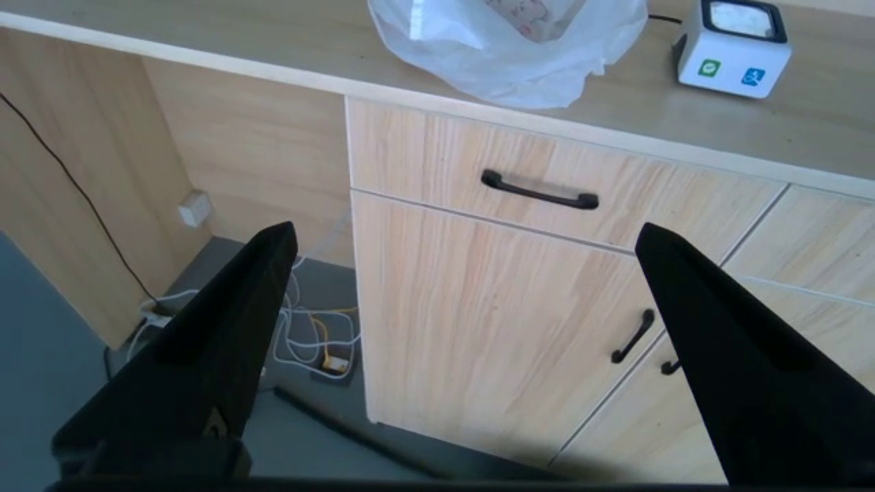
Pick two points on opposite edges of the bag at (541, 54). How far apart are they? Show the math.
Physical size ≈ 22.6 cm
Edges: (397, 54), (621, 54)
Size in pixels = 621 - 397 = 224 px
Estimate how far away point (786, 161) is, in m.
0.42
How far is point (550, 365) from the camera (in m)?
0.75
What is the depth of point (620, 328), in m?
0.64
